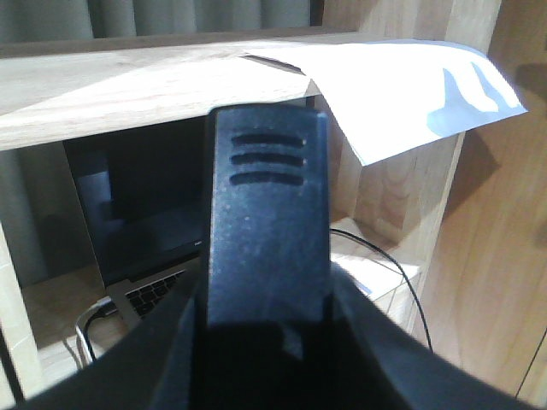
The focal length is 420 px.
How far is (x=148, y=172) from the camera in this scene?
1.932 ft

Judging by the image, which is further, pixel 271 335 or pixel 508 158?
pixel 508 158

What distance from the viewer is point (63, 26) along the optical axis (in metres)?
0.572

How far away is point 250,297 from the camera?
3.40 inches

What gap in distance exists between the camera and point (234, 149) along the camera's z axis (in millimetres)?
94

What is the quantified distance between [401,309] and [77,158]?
0.553 metres

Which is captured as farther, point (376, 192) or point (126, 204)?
point (376, 192)

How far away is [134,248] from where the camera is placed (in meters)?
0.611

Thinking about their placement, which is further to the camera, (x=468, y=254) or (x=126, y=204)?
(x=468, y=254)

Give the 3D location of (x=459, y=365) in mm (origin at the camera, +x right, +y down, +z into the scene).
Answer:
(358, 333, 782)

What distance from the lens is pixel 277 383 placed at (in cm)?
8.2

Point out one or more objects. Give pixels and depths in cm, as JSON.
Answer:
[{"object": "black plastic stapler", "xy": [269, 214], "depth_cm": 9.2}]

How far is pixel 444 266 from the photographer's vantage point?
0.737 meters

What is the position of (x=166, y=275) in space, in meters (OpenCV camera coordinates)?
(-0.143, 0.133, 0.617)

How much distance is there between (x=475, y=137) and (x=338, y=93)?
38.0 centimetres

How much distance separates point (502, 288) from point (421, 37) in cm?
41.5

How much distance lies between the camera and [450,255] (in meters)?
0.720

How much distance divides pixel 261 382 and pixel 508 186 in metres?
0.672
